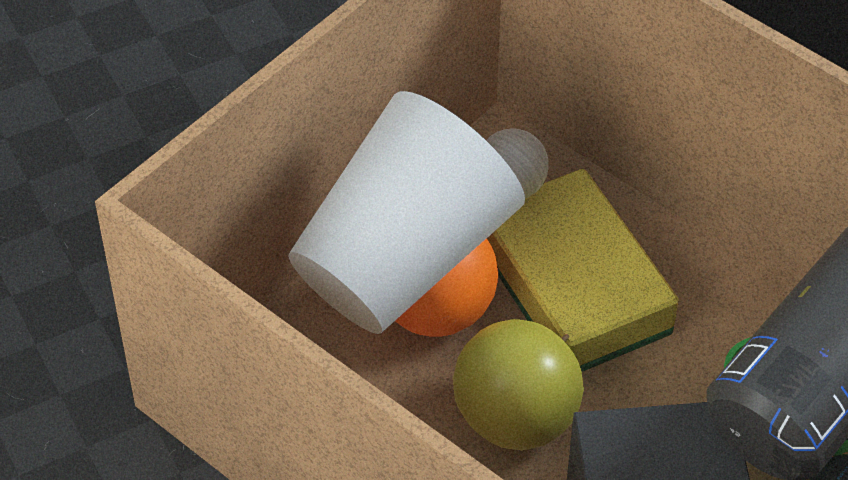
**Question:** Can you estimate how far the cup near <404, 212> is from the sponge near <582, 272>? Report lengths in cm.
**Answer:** My estimate is 14.6 centimeters.

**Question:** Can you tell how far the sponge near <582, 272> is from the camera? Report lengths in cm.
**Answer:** Maybe 108.6 centimeters.

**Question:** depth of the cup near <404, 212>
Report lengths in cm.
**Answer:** Depth: 98.0 centimeters.

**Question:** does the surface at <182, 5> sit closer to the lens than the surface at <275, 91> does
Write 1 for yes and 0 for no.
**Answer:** 0

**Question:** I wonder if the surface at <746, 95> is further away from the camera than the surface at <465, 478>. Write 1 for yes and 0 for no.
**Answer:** 1

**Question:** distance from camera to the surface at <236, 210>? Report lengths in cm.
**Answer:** Around 103.2 centimeters.

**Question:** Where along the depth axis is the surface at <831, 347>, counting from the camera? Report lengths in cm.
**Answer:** It's 90.9 centimeters away.

